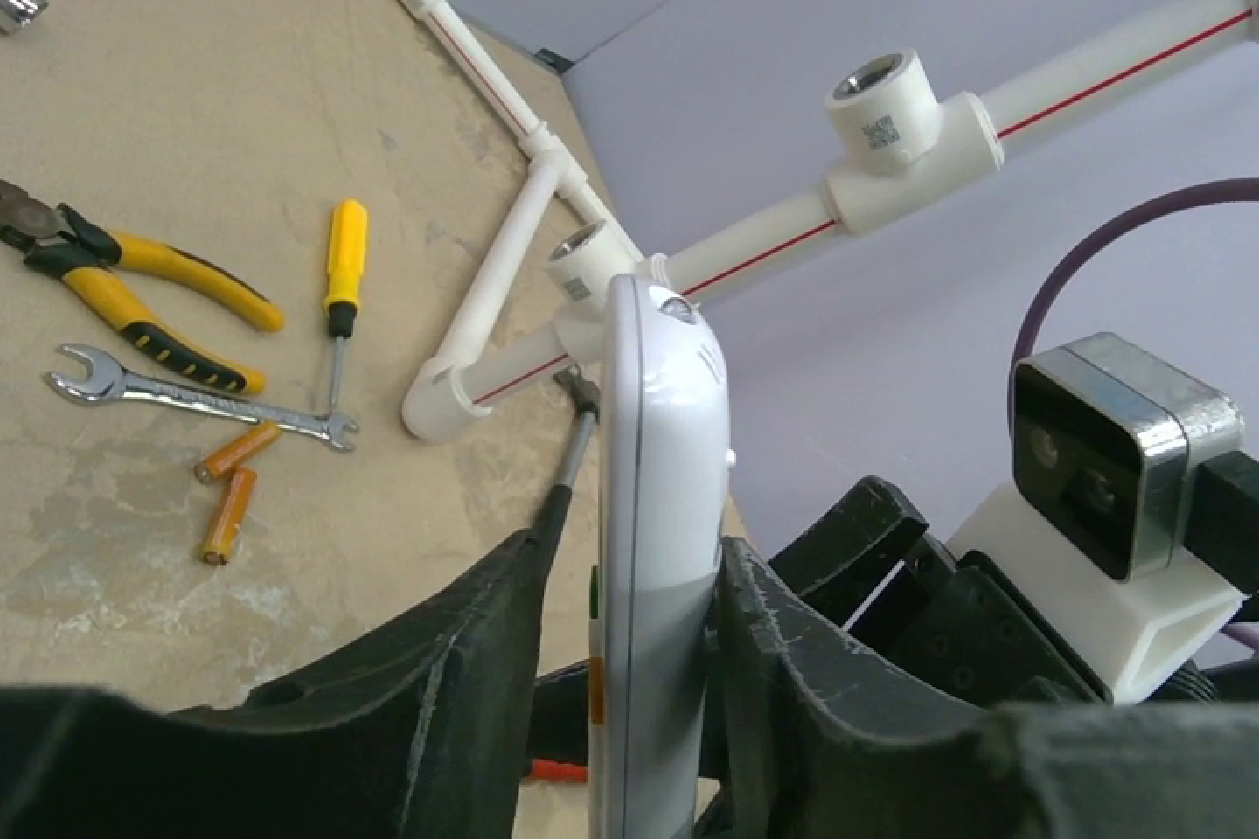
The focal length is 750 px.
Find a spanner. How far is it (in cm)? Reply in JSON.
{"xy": [111, 385], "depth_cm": 29.8}
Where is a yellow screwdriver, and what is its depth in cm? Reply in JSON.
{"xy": [352, 222], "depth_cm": 43.8}
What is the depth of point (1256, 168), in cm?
62.7
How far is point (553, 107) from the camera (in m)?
0.80
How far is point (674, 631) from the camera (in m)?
0.12
